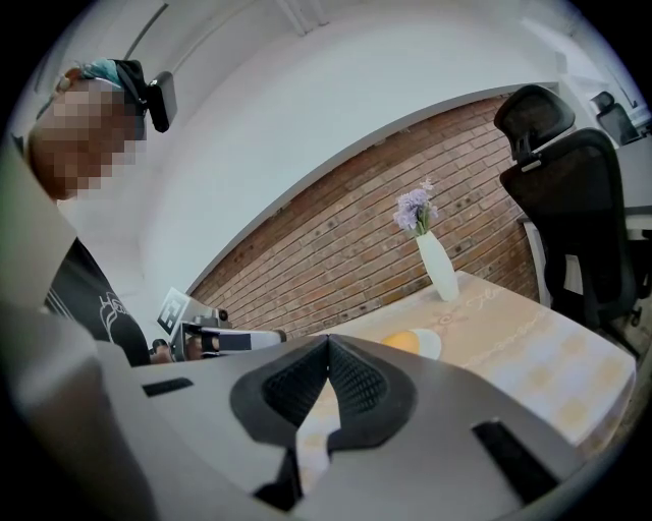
Q: If I'm looking through this camera, how far away is the point at (388,141) in meters?
A: 0.655
Q: Using depth, how far is the point at (371,250) from the point at (368,332) in meters?
A: 0.398
Q: Say the depth of the point at (188,250). (Unit: meters)
A: 1.044
Q: Depth of the point at (291,237) from the viewer in meters?
A: 0.878
Q: How far is the point at (188,250) located from the point at (311,196) in meters?
A: 1.141
Q: quick check: the point at (280,234) or the point at (368,332) closer to cam?
A: point at (368,332)
